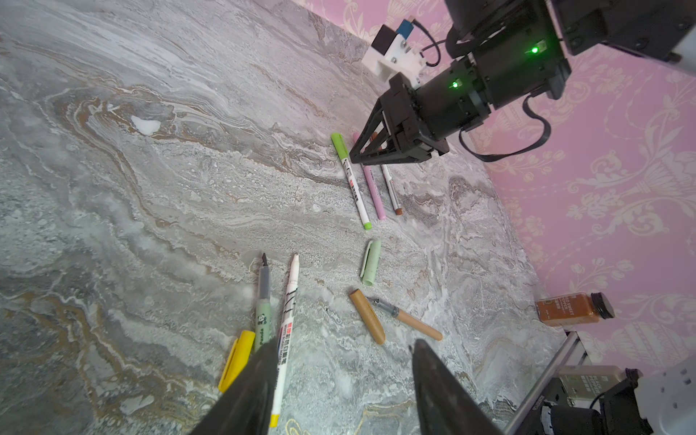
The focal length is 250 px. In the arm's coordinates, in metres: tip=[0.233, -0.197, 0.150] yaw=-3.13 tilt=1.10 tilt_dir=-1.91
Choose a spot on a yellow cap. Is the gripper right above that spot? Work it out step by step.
Yellow cap: pixel (237, 357)
Spot straight below the gripper: (243, 360)
Error right in the picture ~ -0.007 m
Error up in the picture ~ 0.002 m
Picture right, in the arm's axes = (cos(yaw), sin(yaw)) = (cos(-3.13), sin(-3.13)) = (-1.000, -0.012)
Picture up, in the arm's axes = (-sin(yaw), cos(yaw)) = (0.012, -1.000)
Move = error right * picture right + error up * picture up = -0.007 * (-1.000, -0.012) + 0.002 * (0.012, -1.000) = (0.007, -0.002) m
Target = tip + move = (0.233, -0.197) + (0.007, -0.002) = (0.240, -0.199) m
Distance to move = sqrt(0.007**2 + (-0.002)**2) = 0.007 m
Lined up (within 0.02 m)? 0.007 < 0.02, so yes
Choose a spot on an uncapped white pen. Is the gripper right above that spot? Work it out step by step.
Uncapped white pen: pixel (288, 301)
Spot straight below the gripper: (243, 360)
Error right in the picture ~ 0.029 m
Error up in the picture ~ 0.045 m
Picture right, in the arm's axes = (cos(yaw), sin(yaw)) = (cos(-3.13), sin(-3.13)) = (-1.000, -0.012)
Picture up, in the arm's axes = (-sin(yaw), cos(yaw)) = (0.012, -1.000)
Move = error right * picture right + error up * picture up = 0.029 * (-1.000, -0.012) + 0.045 * (0.012, -1.000) = (-0.028, -0.045) m
Target = tip + move = (0.233, -0.197) + (-0.028, -0.045) = (0.205, -0.242) m
Distance to move = sqrt((-0.028)**2 + (-0.045)**2) = 0.053 m
Lined up (within 0.02 m)? 0.053 >= 0.02, so no
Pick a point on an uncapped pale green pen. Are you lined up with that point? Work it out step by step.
Uncapped pale green pen: pixel (263, 301)
Spot straight below the gripper: (243, 360)
Error right in the picture ~ 0.005 m
Error up in the picture ~ 0.042 m
Picture right, in the arm's axes = (cos(yaw), sin(yaw)) = (cos(-3.13), sin(-3.13)) = (-1.000, -0.012)
Picture up, in the arm's axes = (-sin(yaw), cos(yaw)) = (0.012, -1.000)
Move = error right * picture right + error up * picture up = 0.005 * (-1.000, -0.012) + 0.042 * (0.012, -1.000) = (-0.004, -0.042) m
Target = tip + move = (0.233, -0.197) + (-0.004, -0.042) = (0.229, -0.239) m
Distance to move = sqrt((-0.004)**2 + (-0.042)**2) = 0.042 m
Lined up (within 0.02 m)? 0.042 >= 0.02, so no
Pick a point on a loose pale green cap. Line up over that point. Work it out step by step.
Loose pale green cap: pixel (371, 262)
Spot straight below the gripper: (243, 360)
Error right in the picture ~ 0.127 m
Error up in the picture ~ 0.098 m
Picture right, in the arm's axes = (cos(yaw), sin(yaw)) = (cos(-3.13), sin(-3.13)) = (-1.000, -0.012)
Picture up, in the arm's axes = (-sin(yaw), cos(yaw)) = (0.012, -1.000)
Move = error right * picture right + error up * picture up = 0.127 * (-1.000, -0.012) + 0.098 * (0.012, -1.000) = (-0.126, -0.100) m
Target = tip + move = (0.233, -0.197) + (-0.126, -0.100) = (0.107, -0.297) m
Distance to move = sqrt((-0.126)**2 + (-0.100)**2) = 0.161 m
Already lined up (within 0.02 m)? 0.161 >= 0.02, so no
